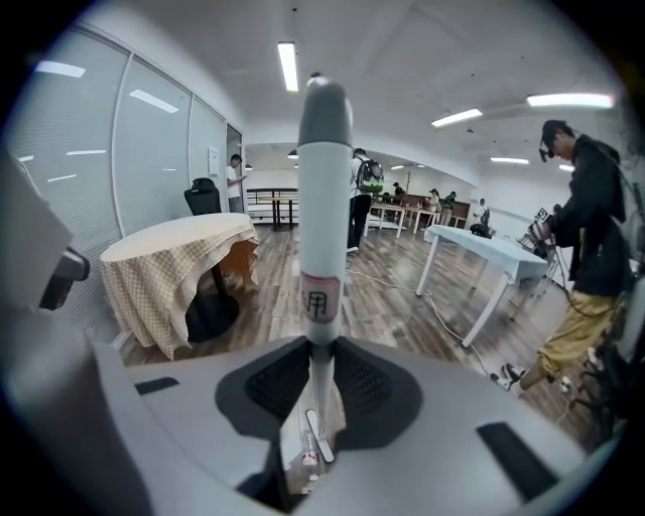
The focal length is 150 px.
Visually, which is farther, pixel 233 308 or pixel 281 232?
pixel 281 232

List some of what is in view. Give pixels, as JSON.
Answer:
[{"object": "bottle", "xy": [305, 449]}]

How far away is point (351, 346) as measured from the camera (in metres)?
0.092

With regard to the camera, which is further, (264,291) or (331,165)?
(264,291)

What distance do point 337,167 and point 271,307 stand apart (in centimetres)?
133.8

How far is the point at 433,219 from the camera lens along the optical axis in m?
4.166

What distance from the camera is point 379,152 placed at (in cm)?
341.9

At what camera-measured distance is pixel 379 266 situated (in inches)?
81.38

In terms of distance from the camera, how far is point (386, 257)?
239.0 centimetres

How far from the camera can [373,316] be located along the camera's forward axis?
3.958 feet

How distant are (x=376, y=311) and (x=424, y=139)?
199.39 inches

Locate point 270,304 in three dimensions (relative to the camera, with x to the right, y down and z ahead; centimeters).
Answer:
(-47.1, 37.6, 127.3)

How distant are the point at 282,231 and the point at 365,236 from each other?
1.916 m

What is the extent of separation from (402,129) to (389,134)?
0.448 metres

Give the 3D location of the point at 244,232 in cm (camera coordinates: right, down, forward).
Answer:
(-43.5, -16.2, 76.7)

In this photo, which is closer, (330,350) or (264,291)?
(330,350)

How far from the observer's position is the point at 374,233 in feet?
12.440

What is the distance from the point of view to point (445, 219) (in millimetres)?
4722
